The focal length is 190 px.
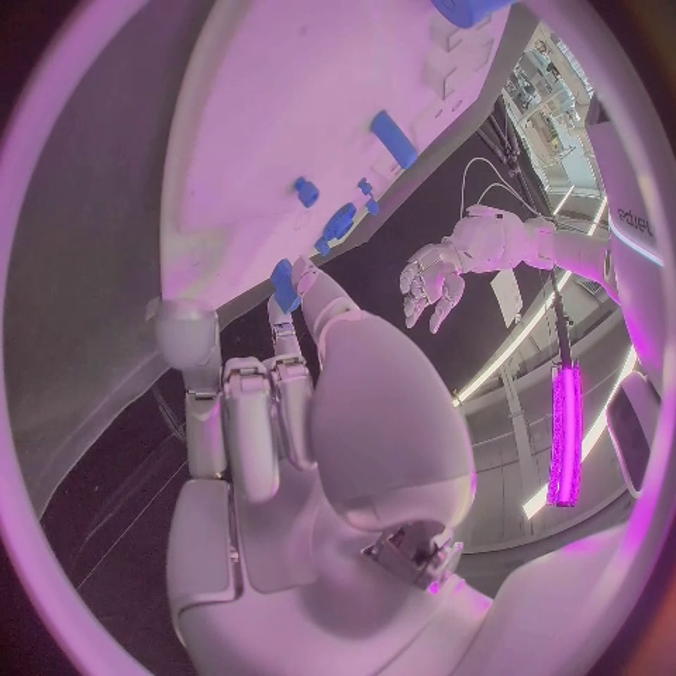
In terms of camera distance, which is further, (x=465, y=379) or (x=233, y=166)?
(x=465, y=379)

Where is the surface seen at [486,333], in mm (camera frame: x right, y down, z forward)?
(1034, -23, 1040)

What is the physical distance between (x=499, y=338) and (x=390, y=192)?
1235 mm

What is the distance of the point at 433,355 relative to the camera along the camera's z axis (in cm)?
113.1

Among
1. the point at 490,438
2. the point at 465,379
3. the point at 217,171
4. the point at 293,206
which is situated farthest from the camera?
the point at 490,438

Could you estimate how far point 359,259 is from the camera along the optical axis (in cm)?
105.9

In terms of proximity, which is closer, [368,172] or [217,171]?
[217,171]

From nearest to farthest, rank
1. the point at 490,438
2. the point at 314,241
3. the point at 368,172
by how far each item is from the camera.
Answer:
the point at 368,172 < the point at 314,241 < the point at 490,438

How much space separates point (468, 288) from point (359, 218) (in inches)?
39.79

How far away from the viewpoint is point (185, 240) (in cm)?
8.2

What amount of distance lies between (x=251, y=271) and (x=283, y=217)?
6.9 centimetres

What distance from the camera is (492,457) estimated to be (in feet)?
6.34

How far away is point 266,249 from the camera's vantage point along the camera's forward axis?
182 millimetres

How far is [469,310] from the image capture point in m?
1.04

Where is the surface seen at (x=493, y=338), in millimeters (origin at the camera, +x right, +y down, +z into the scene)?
(1104, 8, 1037)

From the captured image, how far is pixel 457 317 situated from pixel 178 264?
4.310 feet

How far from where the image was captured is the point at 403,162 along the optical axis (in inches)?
4.20

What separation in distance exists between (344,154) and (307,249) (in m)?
0.17

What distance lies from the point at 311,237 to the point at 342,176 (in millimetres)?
105

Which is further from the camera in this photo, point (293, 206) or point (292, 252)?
point (292, 252)

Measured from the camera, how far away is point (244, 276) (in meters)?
0.19

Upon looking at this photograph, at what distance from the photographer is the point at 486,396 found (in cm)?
219.9

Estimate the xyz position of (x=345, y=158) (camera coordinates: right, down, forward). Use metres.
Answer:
(0.010, -0.116, 0.129)
